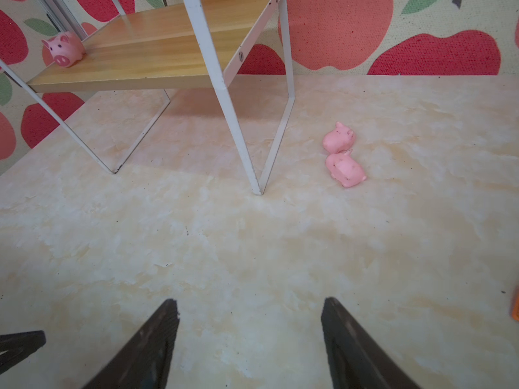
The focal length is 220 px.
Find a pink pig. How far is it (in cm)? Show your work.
Location: (65, 46)
Endpoints: (52, 56), (79, 38)
Size in pixels = √((79 − 52)² + (56 − 38)²) = 32 px
Real size ≈ 3.8 cm
Depth = focal length × real size / size in pixels = 220 × 3.8 / 32 = 26.1 cm
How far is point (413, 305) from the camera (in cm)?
19.5
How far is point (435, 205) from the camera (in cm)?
23.9
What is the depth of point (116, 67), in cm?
23.5
